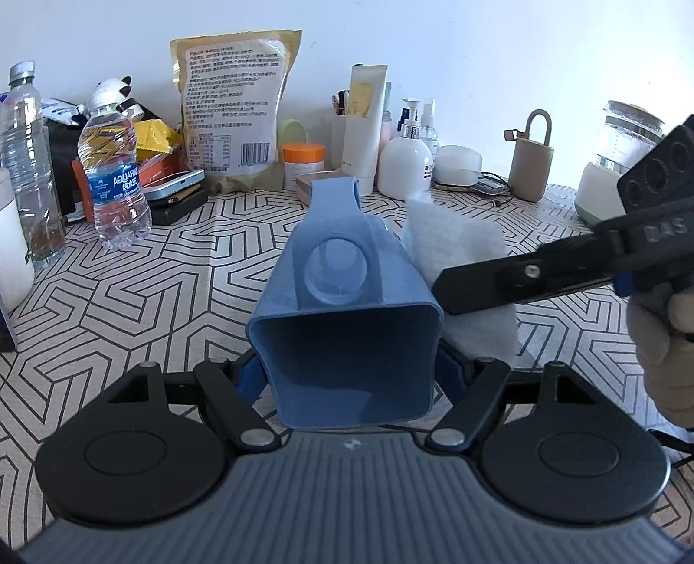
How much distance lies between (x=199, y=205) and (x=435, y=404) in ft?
1.13

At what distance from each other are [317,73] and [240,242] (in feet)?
1.14

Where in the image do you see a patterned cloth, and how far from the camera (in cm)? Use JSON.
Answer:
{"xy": [152, 295], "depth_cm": 21.5}

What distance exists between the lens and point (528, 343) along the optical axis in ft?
0.67

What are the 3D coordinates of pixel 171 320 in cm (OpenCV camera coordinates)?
(-12.2, 3.3, 19.7)

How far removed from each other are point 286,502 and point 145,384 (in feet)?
0.20

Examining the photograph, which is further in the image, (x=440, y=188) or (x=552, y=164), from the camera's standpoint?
(x=552, y=164)

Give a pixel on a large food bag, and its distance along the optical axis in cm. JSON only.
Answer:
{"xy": [234, 109], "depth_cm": 35.4}

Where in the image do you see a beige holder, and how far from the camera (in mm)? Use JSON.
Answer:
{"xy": [531, 169], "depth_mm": 485}

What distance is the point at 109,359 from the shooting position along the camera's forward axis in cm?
15.7

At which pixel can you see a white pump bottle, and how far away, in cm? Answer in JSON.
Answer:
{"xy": [406, 165], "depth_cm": 41.2}

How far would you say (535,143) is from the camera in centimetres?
46.4

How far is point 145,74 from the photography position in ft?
1.25

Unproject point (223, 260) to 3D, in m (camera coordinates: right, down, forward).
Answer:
(-0.110, -0.010, 0.266)

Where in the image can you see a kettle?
(620, 161)

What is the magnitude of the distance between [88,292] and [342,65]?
19.56 inches

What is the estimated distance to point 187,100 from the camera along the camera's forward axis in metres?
0.34

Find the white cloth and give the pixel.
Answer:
(456, 243)

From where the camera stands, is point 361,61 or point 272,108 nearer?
point 272,108

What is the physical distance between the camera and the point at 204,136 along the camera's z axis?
1.190 feet

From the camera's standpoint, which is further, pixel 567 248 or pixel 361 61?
pixel 361 61

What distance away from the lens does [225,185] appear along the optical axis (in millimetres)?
393

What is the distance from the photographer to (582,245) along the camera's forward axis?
0.327 feet
